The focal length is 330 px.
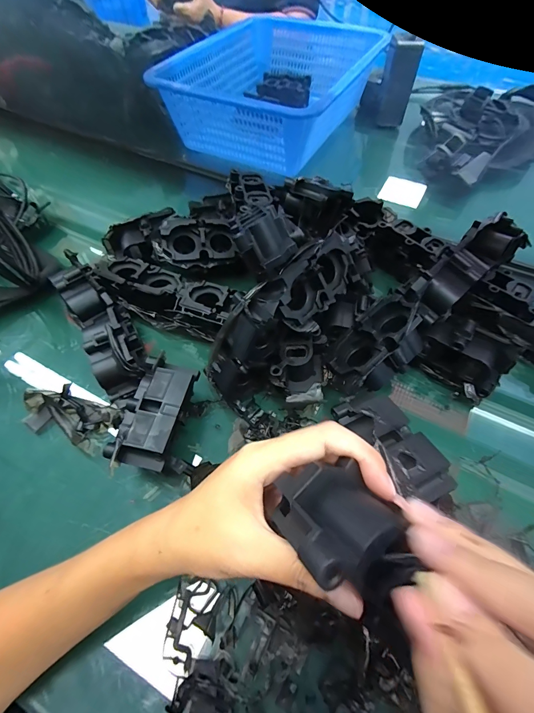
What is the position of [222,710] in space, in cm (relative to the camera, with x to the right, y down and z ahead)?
(-3.0, 24.0, 22.7)

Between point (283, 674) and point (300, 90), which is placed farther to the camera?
point (300, 90)

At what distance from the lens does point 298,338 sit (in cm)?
32.8

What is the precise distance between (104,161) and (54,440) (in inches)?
25.84

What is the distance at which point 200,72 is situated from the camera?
0.610 meters

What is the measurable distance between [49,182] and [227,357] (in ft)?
3.884

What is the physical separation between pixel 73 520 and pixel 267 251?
29.7 centimetres

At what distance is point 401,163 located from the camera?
0.729 m

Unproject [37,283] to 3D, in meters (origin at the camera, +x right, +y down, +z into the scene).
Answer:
(-0.295, -0.093, 0.428)

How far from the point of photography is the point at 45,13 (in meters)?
0.589

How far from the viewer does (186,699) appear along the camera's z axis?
0.752 ft

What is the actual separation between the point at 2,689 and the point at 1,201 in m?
0.550

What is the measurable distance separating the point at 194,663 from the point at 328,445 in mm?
213

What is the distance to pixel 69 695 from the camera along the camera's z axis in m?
0.234

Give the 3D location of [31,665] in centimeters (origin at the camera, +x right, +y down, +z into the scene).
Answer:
(-14.1, 18.4, 19.9)

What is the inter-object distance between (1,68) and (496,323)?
106.8 centimetres

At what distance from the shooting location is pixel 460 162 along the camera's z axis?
0.525m

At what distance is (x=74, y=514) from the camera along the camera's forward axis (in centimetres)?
29.8

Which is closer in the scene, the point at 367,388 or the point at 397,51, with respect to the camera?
the point at 367,388

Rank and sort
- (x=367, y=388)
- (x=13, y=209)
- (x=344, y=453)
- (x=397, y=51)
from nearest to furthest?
(x=344, y=453) → (x=367, y=388) → (x=13, y=209) → (x=397, y=51)

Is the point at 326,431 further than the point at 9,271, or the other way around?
the point at 9,271

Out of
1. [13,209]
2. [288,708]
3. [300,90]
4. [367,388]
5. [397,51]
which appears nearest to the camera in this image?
[288,708]

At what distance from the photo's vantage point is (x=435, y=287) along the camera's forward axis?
1.064ft
